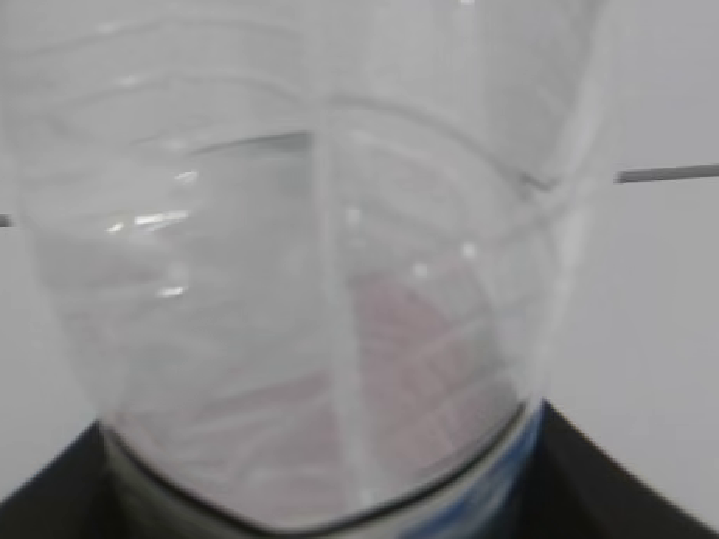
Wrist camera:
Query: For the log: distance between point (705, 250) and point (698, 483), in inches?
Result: 4.4 in
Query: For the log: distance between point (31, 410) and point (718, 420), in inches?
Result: 13.0 in
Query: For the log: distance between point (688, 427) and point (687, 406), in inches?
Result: 0.4 in
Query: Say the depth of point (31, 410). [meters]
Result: 0.390 m
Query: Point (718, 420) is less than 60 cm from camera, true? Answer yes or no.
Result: yes
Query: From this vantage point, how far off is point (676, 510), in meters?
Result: 0.081 m
